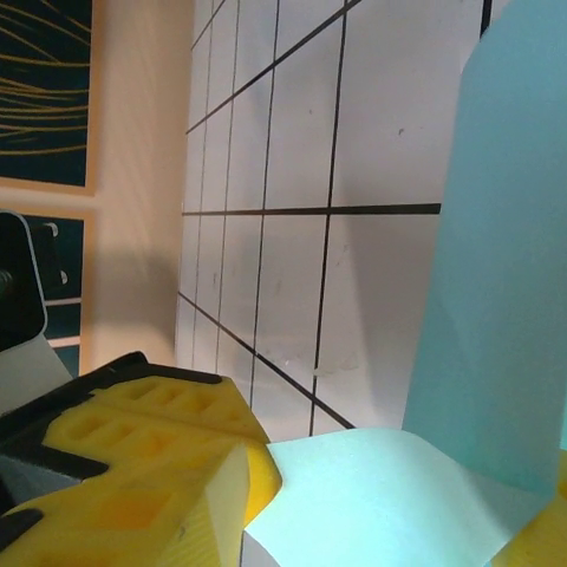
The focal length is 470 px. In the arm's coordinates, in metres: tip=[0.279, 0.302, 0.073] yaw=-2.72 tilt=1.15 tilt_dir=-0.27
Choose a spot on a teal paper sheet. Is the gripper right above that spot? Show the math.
Teal paper sheet: pixel (555, 111)
Where the gripper would land: (558, 433)
Gap right in the image ≈ 0.015 m
Gap up in the image ≈ 0.081 m
Image right, in the arm's axes = (cos(yaw), sin(yaw)) = (cos(-2.72), sin(-2.72)) = (-0.912, -0.409)
Image up, in the arm's axes = (-sin(yaw), cos(yaw)) = (0.409, -0.912)
Move = gap right · image right + gap up · image up = 0.015 · (-0.912, -0.409) + 0.081 · (0.409, -0.912) = (0.019, -0.080) m
Goal = tip + move = (0.279, 0.302) + (0.019, -0.080) = (0.298, 0.222) m
Length of the move = √(0.019² + (-0.080)²) = 0.082 m
Lined up (within 0.02 m)? 0.082 ≥ 0.02, so no
